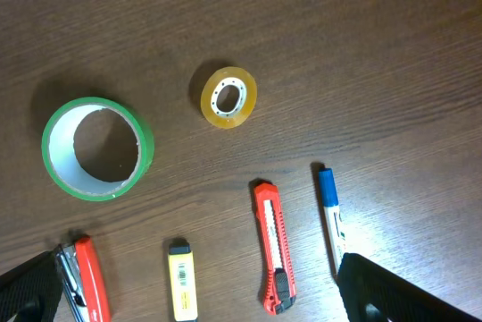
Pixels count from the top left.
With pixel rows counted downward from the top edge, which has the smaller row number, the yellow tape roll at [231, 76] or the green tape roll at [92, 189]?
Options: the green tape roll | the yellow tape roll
the yellow tape roll
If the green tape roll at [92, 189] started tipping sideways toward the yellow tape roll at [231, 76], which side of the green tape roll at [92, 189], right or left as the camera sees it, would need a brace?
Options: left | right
right
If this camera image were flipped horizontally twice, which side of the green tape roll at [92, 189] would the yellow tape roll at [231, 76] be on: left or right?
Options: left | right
right
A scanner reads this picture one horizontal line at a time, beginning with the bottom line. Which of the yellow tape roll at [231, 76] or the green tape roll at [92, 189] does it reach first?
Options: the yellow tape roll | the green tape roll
the green tape roll
